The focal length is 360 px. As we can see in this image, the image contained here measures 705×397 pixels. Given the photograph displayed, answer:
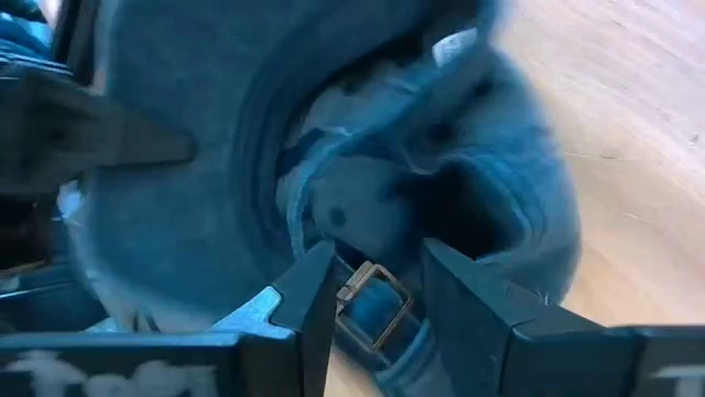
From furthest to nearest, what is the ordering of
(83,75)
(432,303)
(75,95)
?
(83,75), (75,95), (432,303)

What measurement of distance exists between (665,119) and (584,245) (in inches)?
2.25

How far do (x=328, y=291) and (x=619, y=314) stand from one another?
0.14 meters

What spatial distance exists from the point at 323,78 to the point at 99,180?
4.86 inches

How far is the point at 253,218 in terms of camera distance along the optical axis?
0.615 ft

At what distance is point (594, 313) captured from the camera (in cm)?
15.3

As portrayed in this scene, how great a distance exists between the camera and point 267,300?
0.222 ft

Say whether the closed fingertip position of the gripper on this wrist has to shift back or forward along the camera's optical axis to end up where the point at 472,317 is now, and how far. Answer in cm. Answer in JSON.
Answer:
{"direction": "back", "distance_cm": 3.5}

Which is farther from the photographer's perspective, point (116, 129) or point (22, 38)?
point (22, 38)

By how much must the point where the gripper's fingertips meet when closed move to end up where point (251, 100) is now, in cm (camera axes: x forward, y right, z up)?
(6.6, -5.9, 6.6)

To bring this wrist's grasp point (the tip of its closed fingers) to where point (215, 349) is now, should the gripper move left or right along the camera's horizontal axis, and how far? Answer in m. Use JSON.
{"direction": "left", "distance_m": 0.024}

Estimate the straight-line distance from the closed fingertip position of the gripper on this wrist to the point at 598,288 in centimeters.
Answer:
10.6

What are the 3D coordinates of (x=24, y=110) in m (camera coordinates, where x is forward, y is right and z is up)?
(0.160, -0.146, 0.039)

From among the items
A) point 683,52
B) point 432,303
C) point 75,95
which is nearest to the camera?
point 432,303

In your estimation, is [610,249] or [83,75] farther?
[83,75]

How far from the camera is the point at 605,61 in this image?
146 millimetres

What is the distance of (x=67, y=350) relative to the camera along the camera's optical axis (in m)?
0.03

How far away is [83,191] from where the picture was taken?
0.593ft

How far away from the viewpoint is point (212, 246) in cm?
19.0

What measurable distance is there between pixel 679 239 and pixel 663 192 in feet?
0.06

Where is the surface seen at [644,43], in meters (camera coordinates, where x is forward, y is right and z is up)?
(0.139, 0.115, 0.061)

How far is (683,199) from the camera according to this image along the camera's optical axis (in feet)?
0.45

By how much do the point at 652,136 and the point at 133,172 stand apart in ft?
0.77

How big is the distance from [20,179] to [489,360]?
0.663 ft

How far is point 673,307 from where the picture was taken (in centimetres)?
13.9

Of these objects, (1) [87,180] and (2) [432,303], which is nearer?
(2) [432,303]

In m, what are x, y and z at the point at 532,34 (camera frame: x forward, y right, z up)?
(0.160, 0.082, 0.074)
